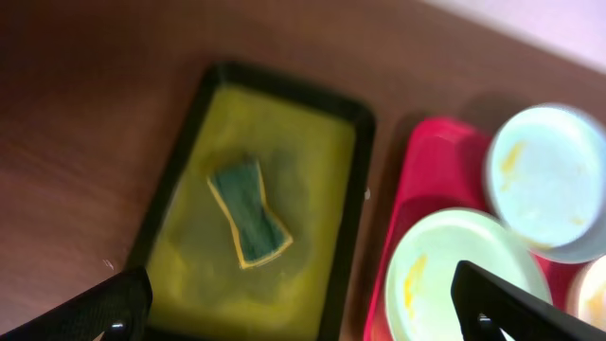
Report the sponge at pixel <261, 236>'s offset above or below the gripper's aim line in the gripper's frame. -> 4.2 in down
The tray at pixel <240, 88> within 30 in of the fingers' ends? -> Yep
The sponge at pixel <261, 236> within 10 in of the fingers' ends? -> Yep
